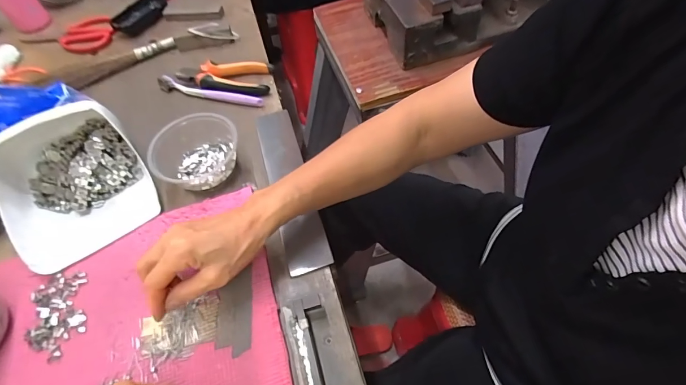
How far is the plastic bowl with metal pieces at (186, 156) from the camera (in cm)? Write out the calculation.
Edges: (147, 153), (237, 153)
Physical span across the view ≈ 11.4 cm
Span in the image = 237 - 147 = 90 px
Focal length ≈ 360 px
Depth = focal length × physical span / span in the image = 360 × 11.4 / 90 = 45.6 cm
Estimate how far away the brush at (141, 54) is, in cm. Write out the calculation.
Edges: (34, 81), (234, 41)
Physical span across the view ≈ 34.7 cm
Span in the image = √((234 - 34)² + (81 - 41)²) = 204 px
Depth = focal length × physical span / span in the image = 360 × 34.7 / 204 = 61.2 cm
